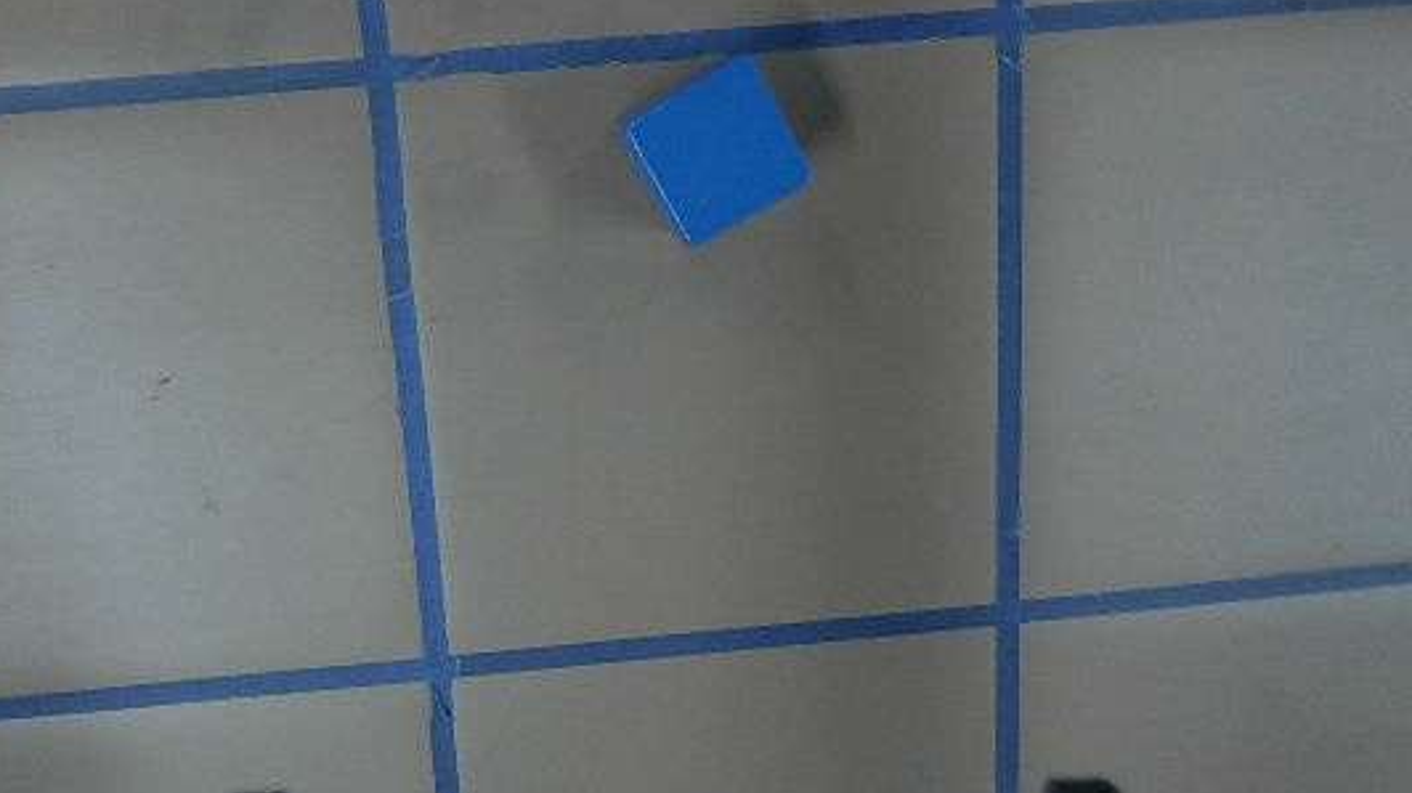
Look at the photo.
Ignore everything else; how wide is the blue block?

About 1.9 inches.

